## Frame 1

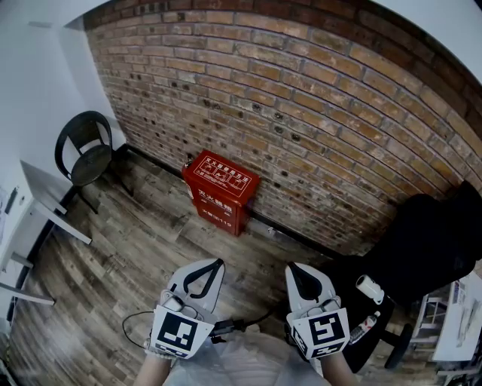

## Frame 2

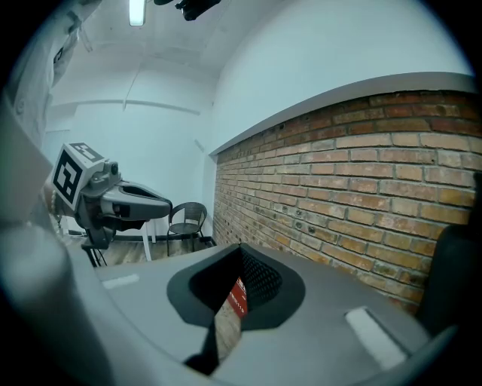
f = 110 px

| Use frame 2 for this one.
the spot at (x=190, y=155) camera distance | 1.60 m |
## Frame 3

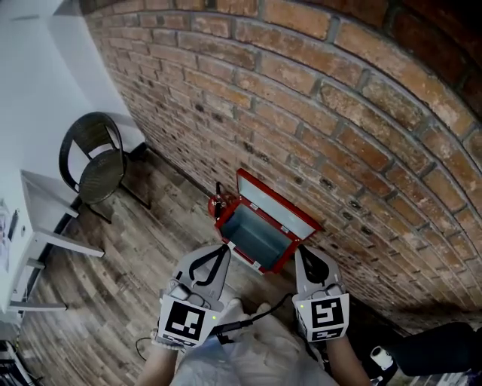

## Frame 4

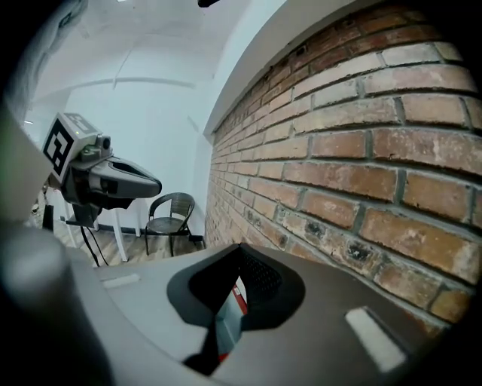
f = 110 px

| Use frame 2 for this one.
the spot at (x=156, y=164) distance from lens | 1.38 m |
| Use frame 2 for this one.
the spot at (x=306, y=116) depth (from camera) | 0.51 m |
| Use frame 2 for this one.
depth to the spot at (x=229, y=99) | 1.06 m |
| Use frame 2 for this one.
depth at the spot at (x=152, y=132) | 1.30 m |
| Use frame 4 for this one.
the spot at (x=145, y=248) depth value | 1.02 m |
